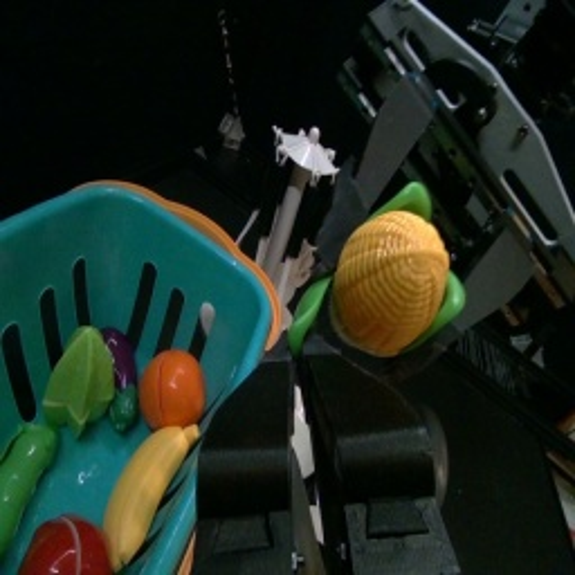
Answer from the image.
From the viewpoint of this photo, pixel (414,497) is 7 centimeters away.
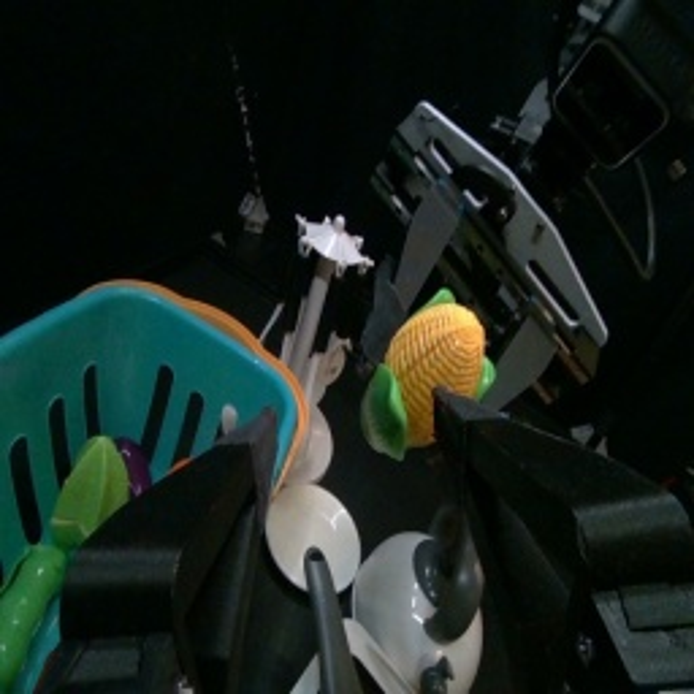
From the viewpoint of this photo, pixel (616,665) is 6 centimeters away.
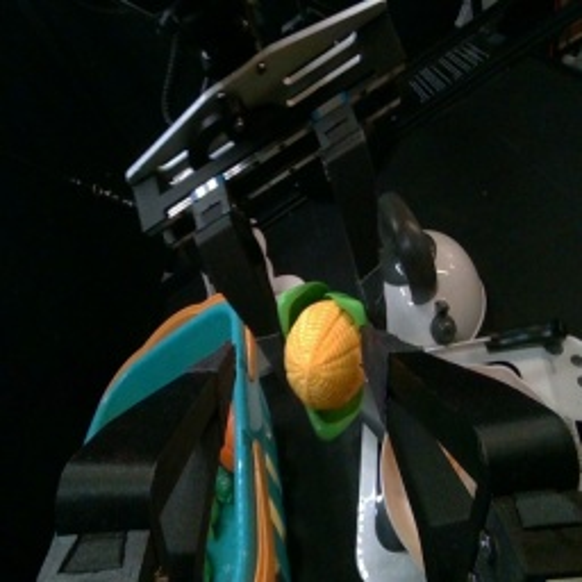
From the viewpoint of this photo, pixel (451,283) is 32 centimeters away.
